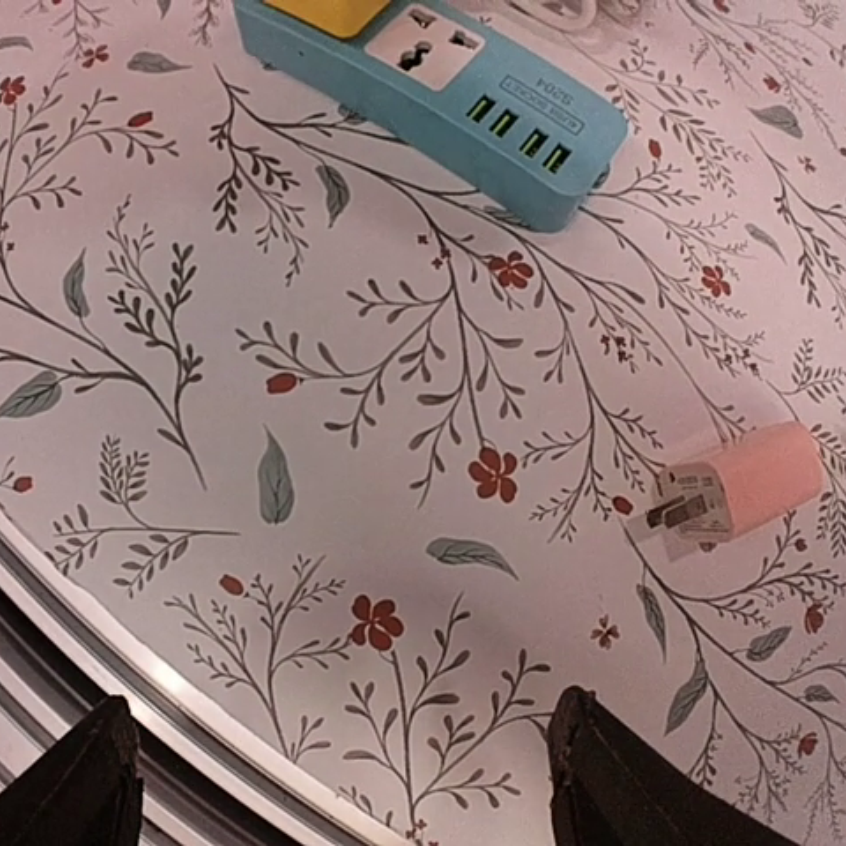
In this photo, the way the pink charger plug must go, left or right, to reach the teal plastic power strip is left.
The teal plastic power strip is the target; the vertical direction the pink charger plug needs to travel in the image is up.
